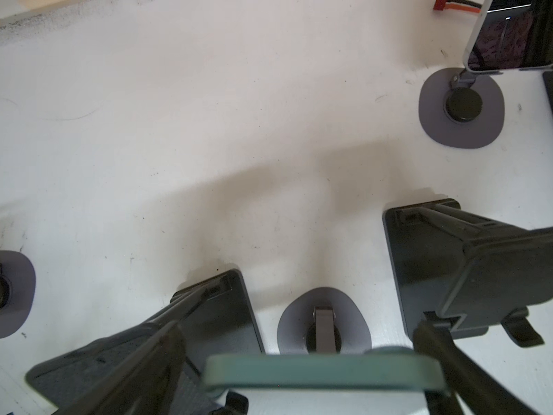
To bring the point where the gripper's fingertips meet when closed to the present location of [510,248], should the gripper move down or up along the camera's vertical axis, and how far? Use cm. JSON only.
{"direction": "up", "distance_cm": 3.1}

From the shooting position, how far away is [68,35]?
309 millimetres

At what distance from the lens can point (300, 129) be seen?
0.802 feet

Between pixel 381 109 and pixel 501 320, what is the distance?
19.5cm

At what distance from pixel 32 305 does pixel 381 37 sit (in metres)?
0.46

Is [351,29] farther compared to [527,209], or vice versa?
[351,29]

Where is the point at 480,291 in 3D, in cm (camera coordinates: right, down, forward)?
(11.0, 4.2, 11.5)

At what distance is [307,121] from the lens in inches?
9.62

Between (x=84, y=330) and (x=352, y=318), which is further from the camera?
(x=84, y=330)

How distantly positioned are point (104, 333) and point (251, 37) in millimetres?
333

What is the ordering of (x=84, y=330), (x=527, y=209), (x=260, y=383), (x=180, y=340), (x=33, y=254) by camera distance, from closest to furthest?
(x=260, y=383) → (x=180, y=340) → (x=527, y=209) → (x=84, y=330) → (x=33, y=254)

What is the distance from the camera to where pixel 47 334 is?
0.26 metres

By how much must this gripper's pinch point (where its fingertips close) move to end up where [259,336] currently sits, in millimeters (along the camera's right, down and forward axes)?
(-23, 65, 129)

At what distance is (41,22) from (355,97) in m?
0.40

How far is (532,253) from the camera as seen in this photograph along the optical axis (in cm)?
9.3

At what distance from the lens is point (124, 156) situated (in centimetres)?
27.6

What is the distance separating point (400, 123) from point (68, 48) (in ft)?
1.32

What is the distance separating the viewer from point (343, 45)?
248 mm

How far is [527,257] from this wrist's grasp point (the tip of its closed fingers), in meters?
0.11

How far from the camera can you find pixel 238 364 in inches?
2.58

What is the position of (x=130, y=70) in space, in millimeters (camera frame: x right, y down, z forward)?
(-170, -151, 289)

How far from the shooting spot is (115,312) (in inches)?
10.03

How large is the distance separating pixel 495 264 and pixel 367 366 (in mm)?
89

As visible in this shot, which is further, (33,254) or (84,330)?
(33,254)

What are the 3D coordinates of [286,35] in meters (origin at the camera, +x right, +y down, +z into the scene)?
(0.012, -0.185, 0.261)

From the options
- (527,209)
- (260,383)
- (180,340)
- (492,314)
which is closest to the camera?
(260,383)

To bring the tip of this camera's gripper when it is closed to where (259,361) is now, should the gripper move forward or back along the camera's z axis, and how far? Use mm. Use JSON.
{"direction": "back", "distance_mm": 30}
